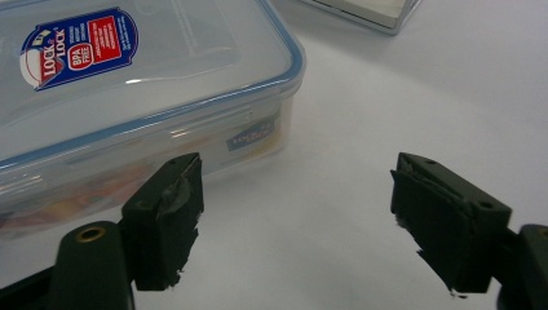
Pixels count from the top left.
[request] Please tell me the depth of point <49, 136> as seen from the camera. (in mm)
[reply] 117
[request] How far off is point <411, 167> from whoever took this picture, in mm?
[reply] 91
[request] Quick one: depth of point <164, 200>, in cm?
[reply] 7.2
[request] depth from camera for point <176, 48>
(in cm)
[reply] 14.2
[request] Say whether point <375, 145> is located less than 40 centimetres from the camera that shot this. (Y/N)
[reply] Y
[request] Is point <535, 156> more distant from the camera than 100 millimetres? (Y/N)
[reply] Y
